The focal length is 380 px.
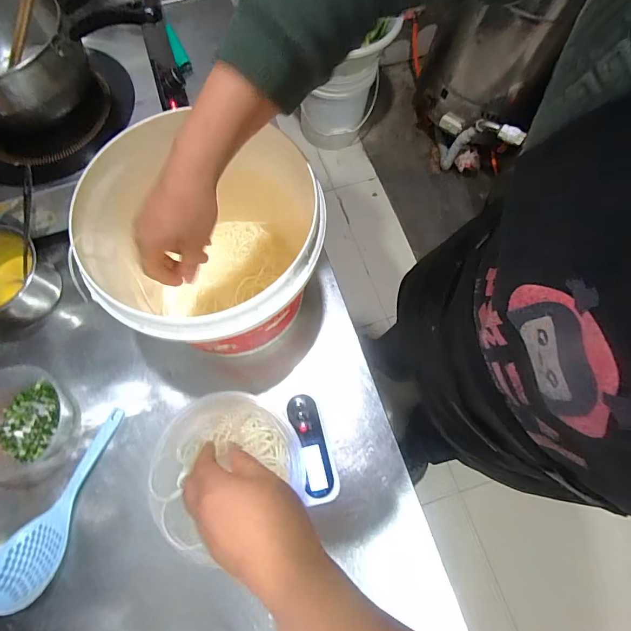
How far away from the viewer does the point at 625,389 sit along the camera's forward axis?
21.8 cm

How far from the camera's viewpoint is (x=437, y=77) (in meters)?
1.528

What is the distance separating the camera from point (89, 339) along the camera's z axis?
0.599 meters

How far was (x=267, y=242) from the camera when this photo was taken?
0.610 meters

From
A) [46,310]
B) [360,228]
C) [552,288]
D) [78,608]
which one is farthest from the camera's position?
[360,228]

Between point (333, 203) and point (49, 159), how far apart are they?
114.6 centimetres

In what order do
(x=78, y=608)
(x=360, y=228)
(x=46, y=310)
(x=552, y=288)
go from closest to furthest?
1. (x=552, y=288)
2. (x=78, y=608)
3. (x=46, y=310)
4. (x=360, y=228)

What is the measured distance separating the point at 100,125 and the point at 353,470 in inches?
25.15

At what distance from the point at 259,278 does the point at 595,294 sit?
1.457 ft

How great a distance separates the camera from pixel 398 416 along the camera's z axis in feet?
4.137

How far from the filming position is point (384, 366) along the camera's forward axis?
3.970 ft

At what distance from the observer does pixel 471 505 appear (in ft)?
4.156

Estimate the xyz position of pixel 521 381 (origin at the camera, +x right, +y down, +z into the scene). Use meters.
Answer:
(0.156, 0.048, 0.308)

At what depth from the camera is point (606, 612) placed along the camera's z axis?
3.689 ft

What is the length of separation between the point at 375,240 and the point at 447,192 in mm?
386

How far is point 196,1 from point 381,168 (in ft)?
3.323

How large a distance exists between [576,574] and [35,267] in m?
1.527

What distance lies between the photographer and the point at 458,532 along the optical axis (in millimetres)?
1240

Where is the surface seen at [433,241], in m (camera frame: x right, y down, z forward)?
(0.474, -0.310, 1.568)

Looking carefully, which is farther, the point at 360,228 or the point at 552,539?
the point at 360,228

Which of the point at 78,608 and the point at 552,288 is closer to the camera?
the point at 552,288

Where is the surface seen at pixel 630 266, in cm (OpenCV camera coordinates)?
(15.7, -2.6, 20.1)

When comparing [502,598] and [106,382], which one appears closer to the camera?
[106,382]
